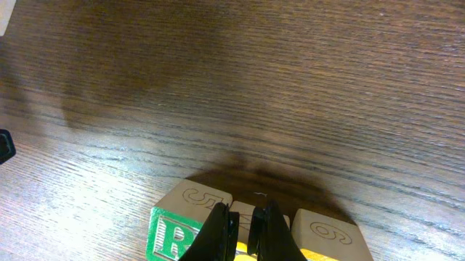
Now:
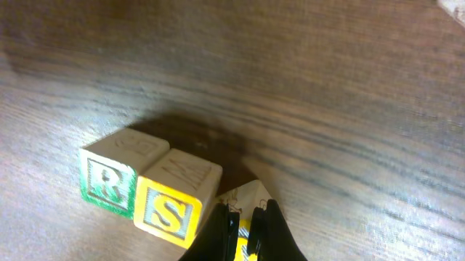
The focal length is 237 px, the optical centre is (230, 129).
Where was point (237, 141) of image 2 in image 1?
[300, 189]
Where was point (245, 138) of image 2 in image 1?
[309, 185]
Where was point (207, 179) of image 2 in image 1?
hidden
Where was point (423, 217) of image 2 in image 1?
out of view
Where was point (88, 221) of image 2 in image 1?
out of view
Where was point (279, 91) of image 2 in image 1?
[344, 139]
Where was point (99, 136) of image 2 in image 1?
[150, 188]
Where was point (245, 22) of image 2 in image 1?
[310, 76]
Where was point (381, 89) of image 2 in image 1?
[451, 134]
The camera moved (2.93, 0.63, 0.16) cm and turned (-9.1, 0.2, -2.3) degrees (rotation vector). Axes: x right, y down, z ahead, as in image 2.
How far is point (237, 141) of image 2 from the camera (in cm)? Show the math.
Match in image 1: (300, 189)
Lens distortion: small
Corrected for the turn = (300, 189) rotated by (9.1, -0.2, 2.3) degrees = (296, 153)
Disparity in x = 296 − 237 = 59 px
Pixels from centre = 296 − 230 = 66 px
Depth = (focal length × move right − pixels from centre × move ahead) ÷ disparity = (237 × 2.93 − 66 × 0.16) ÷ 59 = (694.41 − 10.56) ÷ 59 = 683.85 ÷ 59 = 11.6 cm
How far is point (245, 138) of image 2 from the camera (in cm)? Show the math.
Match in image 1: (309, 185)
Lens distortion: small
Corrected for the turn = (309, 185) rotated by (9.1, -0.2, 2.3) degrees = (305, 149)
Disparity in x = 305 − 245 = 60 px
Pixels from centre = 305 − 230 = 75 px
Depth = (focal length × move right − pixels from centre × move ahead) ÷ disparity = (237 × 2.93 − 75 × 0.16) ÷ 60 = (694.41 − 12) ÷ 60 = 682.41 ÷ 60 = 11.4 cm
